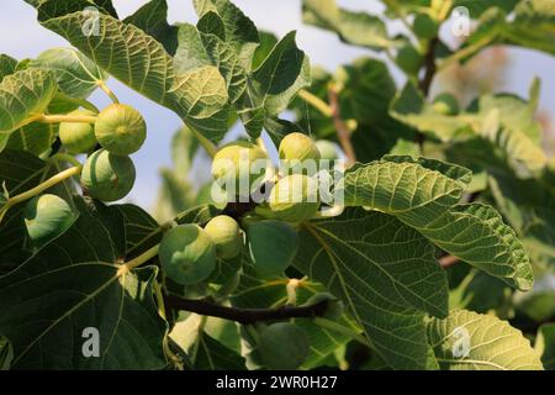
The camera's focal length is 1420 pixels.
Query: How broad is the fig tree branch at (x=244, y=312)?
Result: About 1.1 cm.
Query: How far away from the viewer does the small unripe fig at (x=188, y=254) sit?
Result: About 90.9 cm.
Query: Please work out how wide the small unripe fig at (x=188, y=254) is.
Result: About 3.8 cm.
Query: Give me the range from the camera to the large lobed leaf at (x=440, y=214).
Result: About 93.3 cm.
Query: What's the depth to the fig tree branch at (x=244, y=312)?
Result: About 102.5 cm.
